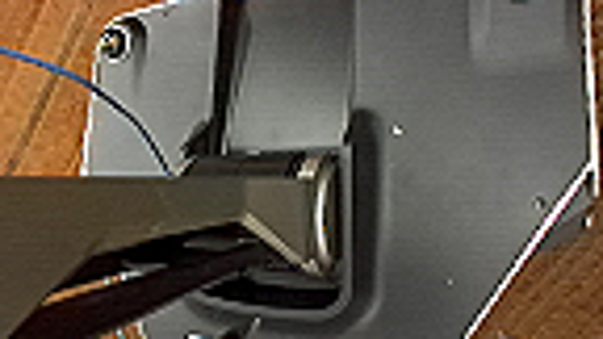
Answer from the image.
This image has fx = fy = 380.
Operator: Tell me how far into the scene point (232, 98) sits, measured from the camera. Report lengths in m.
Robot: 0.532
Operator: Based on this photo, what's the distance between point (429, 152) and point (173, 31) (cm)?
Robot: 39.3
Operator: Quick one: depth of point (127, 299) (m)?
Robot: 0.185
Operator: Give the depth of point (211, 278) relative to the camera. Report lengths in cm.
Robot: 25.5
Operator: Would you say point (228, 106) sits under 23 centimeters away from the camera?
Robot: no
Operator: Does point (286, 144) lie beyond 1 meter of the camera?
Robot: no
